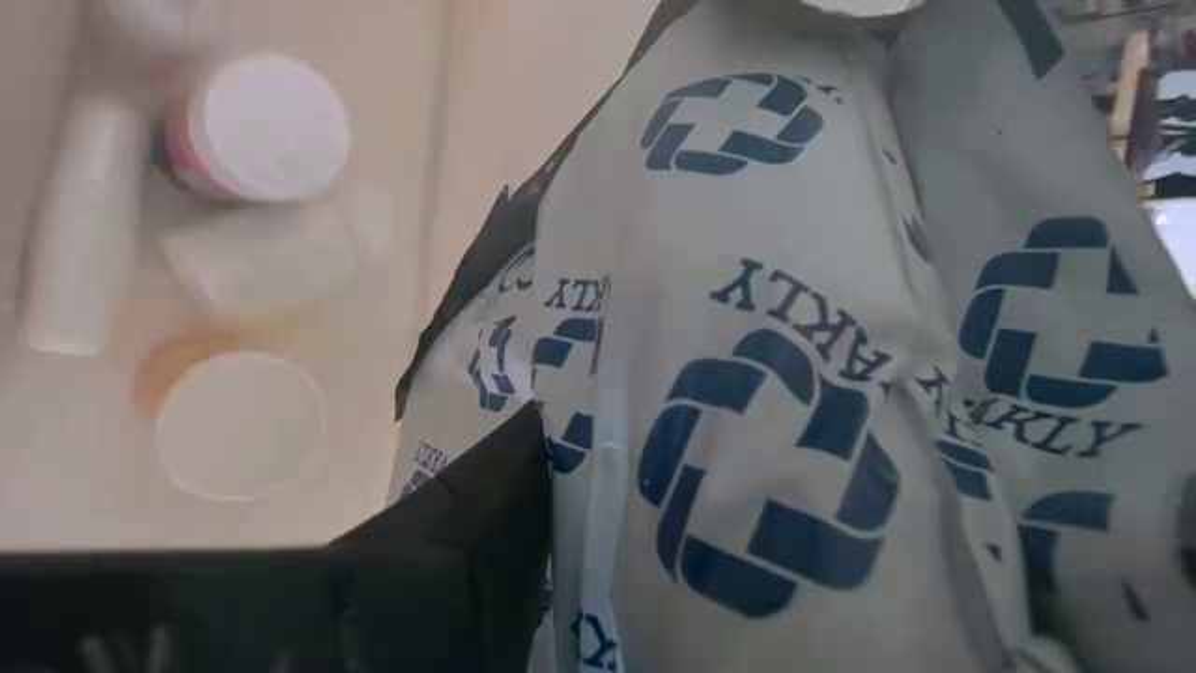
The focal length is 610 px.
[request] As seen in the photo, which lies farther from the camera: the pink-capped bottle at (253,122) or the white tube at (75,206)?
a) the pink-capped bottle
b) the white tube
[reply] b
